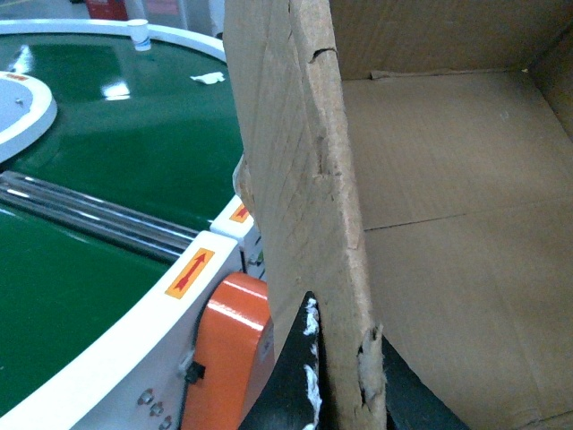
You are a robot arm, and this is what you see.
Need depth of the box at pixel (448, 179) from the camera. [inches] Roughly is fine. Roughly 12 inches.
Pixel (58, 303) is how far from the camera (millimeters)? About 488 millimeters.
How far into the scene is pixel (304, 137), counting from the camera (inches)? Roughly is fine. Depth: 3 inches.
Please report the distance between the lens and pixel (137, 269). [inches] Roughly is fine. Estimated at 21 inches.
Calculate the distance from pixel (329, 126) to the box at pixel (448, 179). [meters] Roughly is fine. Around 0.27 meters.
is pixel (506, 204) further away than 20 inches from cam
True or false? false
